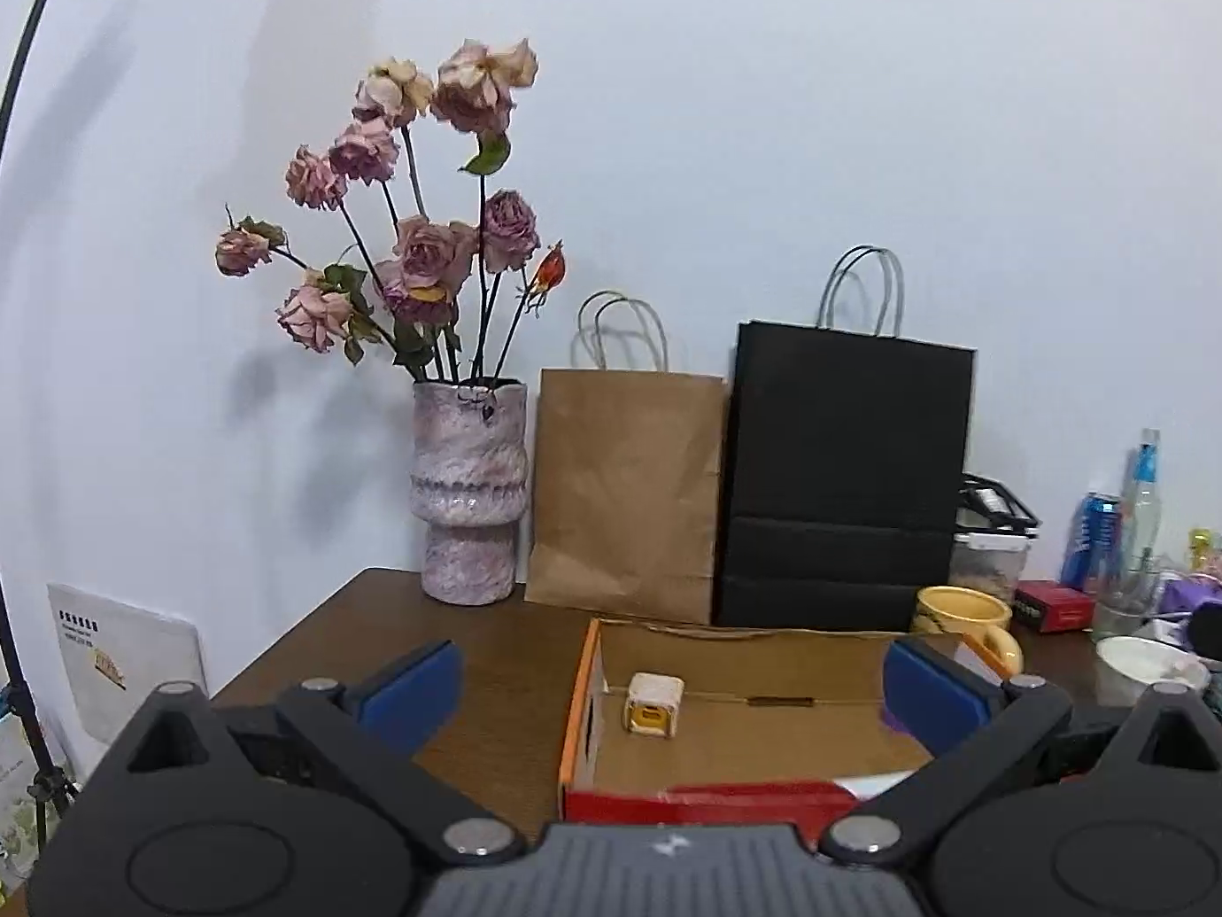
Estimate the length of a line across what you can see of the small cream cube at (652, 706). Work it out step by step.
Physical span ≈ 4.8 cm
Opposite edges: (647, 735), (658, 674)
Span in the image = √((658 − 647)² + (735 − 674)²) = 62 px
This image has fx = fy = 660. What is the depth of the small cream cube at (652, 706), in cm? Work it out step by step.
Distance = focal length × physical span / span in the image = 660 × 4.8 / 62 = 51.1 cm
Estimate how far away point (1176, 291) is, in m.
0.732
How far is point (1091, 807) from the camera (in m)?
0.055
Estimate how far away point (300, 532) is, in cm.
78.9
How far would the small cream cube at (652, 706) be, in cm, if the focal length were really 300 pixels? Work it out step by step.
Distance = focal length × physical span / span in the image = 300 × 4.8 / 62 = 23.2 cm
